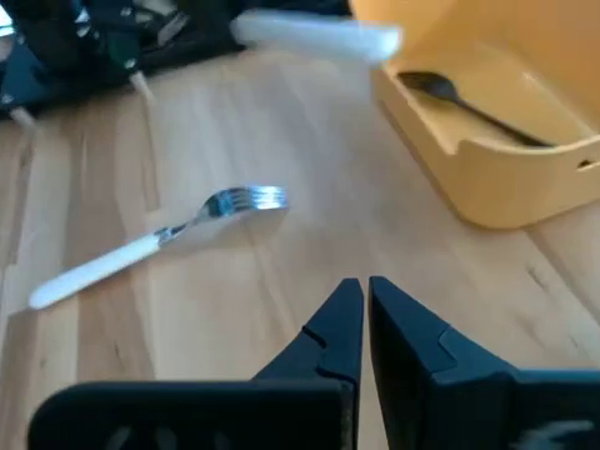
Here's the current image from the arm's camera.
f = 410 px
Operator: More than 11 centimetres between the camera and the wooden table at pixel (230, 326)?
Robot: yes
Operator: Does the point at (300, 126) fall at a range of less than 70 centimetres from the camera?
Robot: yes
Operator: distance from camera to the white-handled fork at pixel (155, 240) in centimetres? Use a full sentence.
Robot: Looking through the camera, the white-handled fork at pixel (155, 240) is about 26.1 centimetres away.
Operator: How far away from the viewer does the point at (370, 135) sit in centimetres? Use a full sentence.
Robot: The distance between the lens and the point at (370, 135) is 30.0 centimetres.
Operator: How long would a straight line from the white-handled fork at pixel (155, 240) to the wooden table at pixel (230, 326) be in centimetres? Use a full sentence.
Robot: The direct distance between the white-handled fork at pixel (155, 240) and the wooden table at pixel (230, 326) works out to 7.7 centimetres.
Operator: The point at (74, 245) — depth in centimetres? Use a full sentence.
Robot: Measured from the camera, the point at (74, 245) is 28.4 centimetres away.
